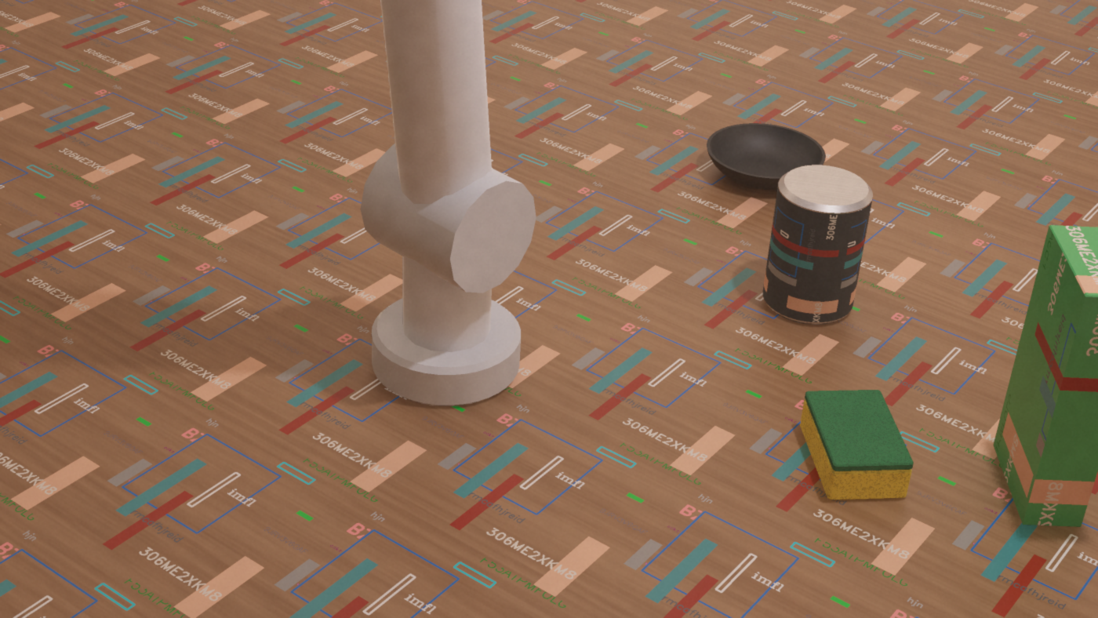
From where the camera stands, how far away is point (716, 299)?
1304 mm

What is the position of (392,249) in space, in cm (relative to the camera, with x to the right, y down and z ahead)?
(-11.3, -4.3, 114.7)

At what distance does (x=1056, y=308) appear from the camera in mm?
1033

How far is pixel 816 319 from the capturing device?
127.2 cm

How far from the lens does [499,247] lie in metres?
1.12

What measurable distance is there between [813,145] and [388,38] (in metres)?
0.58

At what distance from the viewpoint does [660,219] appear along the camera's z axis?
1.41 meters

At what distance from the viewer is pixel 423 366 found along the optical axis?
1147mm

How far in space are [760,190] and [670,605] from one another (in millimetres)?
561

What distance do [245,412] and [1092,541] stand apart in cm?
59.6

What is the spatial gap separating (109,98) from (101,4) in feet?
0.79

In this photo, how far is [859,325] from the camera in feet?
4.21

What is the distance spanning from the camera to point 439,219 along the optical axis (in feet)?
3.56

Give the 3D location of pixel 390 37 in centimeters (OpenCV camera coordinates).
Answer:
(-10.3, -17.6, 102.9)

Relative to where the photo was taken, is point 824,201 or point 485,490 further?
point 824,201

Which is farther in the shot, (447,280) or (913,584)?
(447,280)

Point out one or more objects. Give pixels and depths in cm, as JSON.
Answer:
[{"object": "box", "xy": [1055, 387], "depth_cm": 103.0}, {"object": "bowl", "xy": [761, 153], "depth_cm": 151.5}]

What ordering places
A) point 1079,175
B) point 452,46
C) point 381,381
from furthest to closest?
1. point 1079,175
2. point 381,381
3. point 452,46
